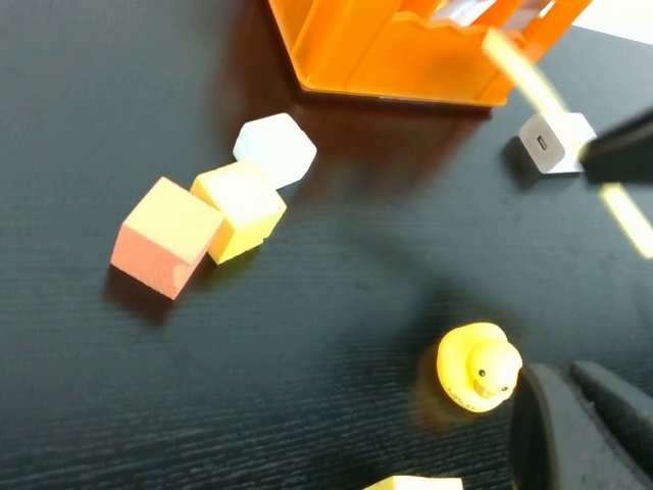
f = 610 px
<question>Compared to point (265, 261), how much farther from the lens is the white charger block at (551, 142)?
A. 15.8cm B. 8.8cm C. 28.4cm D. 51.1cm</question>
<answer>A</answer>
<question>Check whether the distance from the camera to point (199, 442) is below 16cm.
A. No B. Yes</question>
<answer>A</answer>
<question>Does the camera see point (574, 285) at a greater distance than point (603, 205)?
A. Yes B. No</question>
<answer>B</answer>
<question>How far is point (516, 461) from me, looking through this camera?
A. 6.8cm B. 11.1cm C. 29.6cm D. 18.2cm</question>
<answer>B</answer>
<question>Which one is less deep in the scene, point (296, 439) or point (411, 58)?
A. point (411, 58) B. point (296, 439)</question>
<answer>B</answer>
<question>Now find how far the white charger block at (551, 142) is from point (574, 285).
A. 12.6cm B. 6.0cm C. 2.9cm</question>
<answer>A</answer>
<question>If you stretched a string from point (516, 461) straight to point (411, 58), how long would it be?
A. 38.7cm B. 73.1cm</question>
<answer>A</answer>
